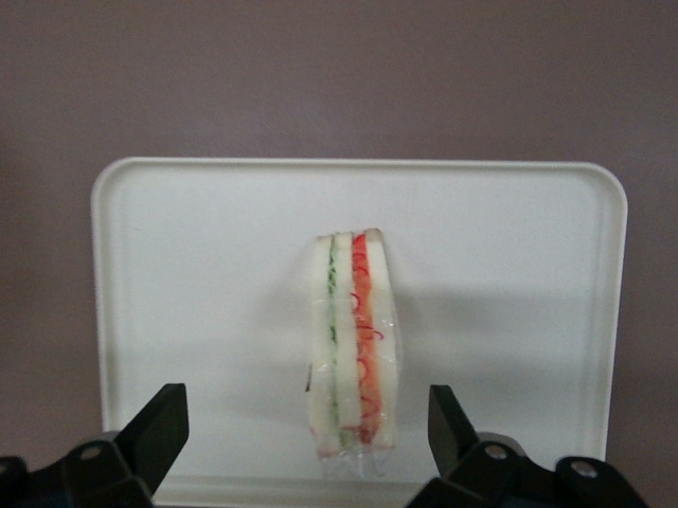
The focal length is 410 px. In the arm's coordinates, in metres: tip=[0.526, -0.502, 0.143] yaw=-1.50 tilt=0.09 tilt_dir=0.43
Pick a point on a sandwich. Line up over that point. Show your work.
Sandwich: at (355, 343)
Going straight down, the gripper lands at: (324, 338)
Offset right in the image ≈ 0.018 m
Offset up in the image ≈ -0.002 m
Image right, in the arm's axes = (cos(yaw), sin(yaw)) = (cos(-1.50), sin(-1.50)) = (0.071, -0.997)
Image up, in the arm's axes = (-sin(yaw), cos(yaw)) = (0.997, 0.071)
Move = offset right × image right + offset up × image up = 0.018 × (0.071, -0.997) + (-0.002) × (0.997, 0.071) = (-0.001, -0.018) m
Target = tip + move = (0.526, -0.502) + (-0.001, -0.018) = (0.525, -0.520) m
Length of the move = √((-0.001)² + (-0.018)²) = 0.018 m
Lined up already (within 0.02 m)? 0.018 < 0.02, so yes
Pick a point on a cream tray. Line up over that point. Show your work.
Cream tray: at (192, 266)
Going straight down, the gripper lands at: (324, 338)
Offset right in the image ≈ -0.103 m
Offset up in the image ≈ 0.037 m
Image right, in the arm's axes = (cos(yaw), sin(yaw)) = (cos(-1.50), sin(-1.50)) = (0.071, -0.997)
Image up, in the arm's axes = (-sin(yaw), cos(yaw)) = (0.997, 0.071)
Move = offset right × image right + offset up × image up = -0.103 × (0.071, -0.997) + 0.037 × (0.997, 0.071) = (0.030, 0.105) m
Target = tip + move = (0.526, -0.502) + (0.030, 0.105) = (0.556, -0.397) m
Length of the move = √(0.030² + 0.105²) = 0.109 m
Lined up already (within 0.02 m)? 0.109 ≥ 0.02, so no
